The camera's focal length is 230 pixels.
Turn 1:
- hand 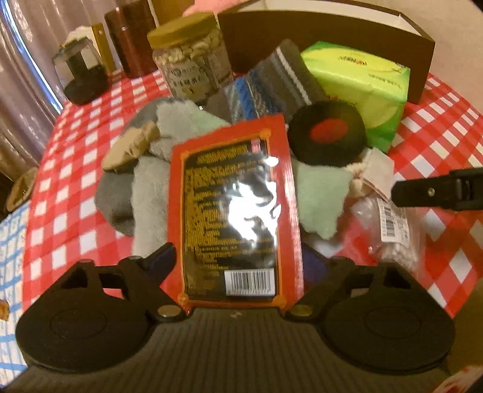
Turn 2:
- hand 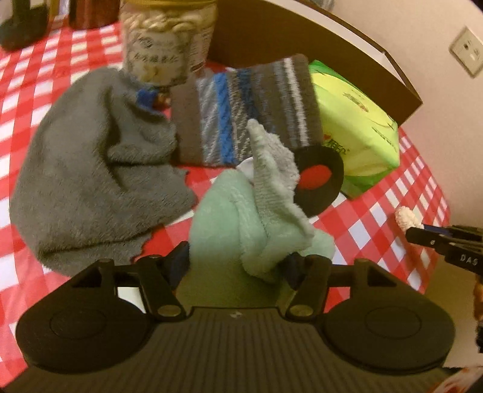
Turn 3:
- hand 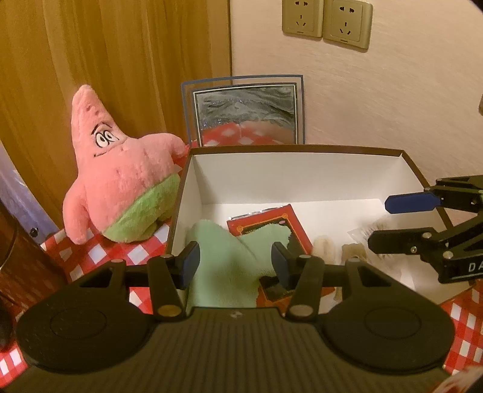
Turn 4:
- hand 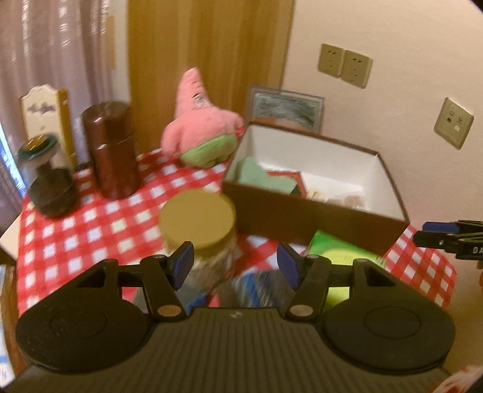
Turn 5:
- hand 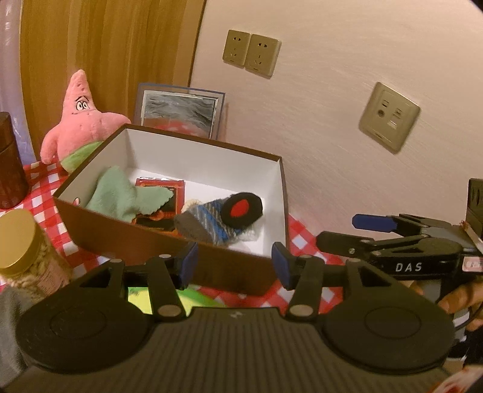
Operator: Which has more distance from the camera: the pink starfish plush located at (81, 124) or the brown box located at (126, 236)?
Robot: the pink starfish plush
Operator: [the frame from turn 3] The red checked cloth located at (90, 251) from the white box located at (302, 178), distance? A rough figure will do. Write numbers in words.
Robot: three hundred sixty-seven millimetres
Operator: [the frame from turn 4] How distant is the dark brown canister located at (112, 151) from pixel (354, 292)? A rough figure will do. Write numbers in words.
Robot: four hundred forty-two millimetres
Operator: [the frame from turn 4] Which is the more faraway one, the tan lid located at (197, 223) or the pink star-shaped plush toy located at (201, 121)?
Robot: the pink star-shaped plush toy
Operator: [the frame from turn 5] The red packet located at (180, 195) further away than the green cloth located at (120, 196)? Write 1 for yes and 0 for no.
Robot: 1
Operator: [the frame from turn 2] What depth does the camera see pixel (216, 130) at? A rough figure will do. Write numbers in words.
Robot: one hundred ninety-eight millimetres
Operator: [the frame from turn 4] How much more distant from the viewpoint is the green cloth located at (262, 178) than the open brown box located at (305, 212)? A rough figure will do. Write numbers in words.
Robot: one hundred twenty-four millimetres
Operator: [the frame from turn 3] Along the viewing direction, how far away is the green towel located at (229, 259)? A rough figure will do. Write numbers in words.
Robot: two hundred fifty-one millimetres
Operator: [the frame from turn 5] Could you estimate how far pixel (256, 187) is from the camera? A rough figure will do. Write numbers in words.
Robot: four hundred ninety-seven millimetres
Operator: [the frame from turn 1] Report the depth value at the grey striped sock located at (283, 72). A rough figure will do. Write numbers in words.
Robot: two hundred five millimetres
